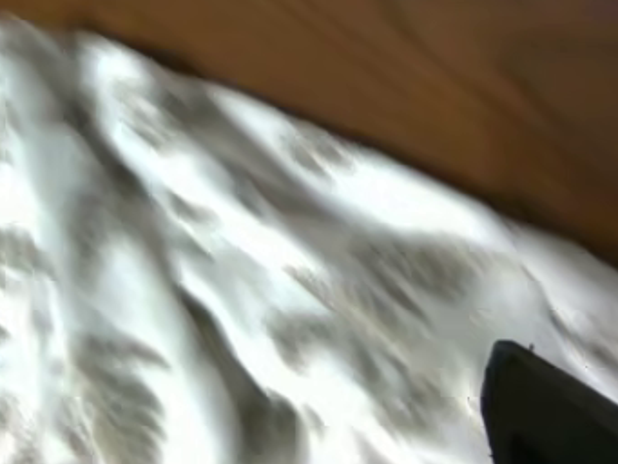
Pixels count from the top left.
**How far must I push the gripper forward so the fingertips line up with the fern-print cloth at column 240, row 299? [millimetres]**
199 mm ahead.

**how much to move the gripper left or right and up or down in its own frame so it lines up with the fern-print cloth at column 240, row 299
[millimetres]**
The gripper should go 3 mm to the right and 133 mm down.

